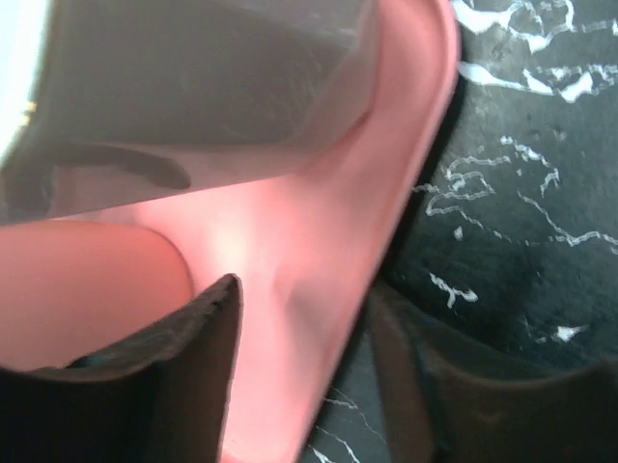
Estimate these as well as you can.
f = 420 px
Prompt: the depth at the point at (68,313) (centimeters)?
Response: 14.8

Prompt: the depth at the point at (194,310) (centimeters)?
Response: 10.7

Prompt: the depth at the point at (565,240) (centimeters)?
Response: 12.0

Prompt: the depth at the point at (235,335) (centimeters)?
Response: 13.8

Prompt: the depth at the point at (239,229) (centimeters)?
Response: 17.5

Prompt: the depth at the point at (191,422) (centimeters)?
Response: 8.5

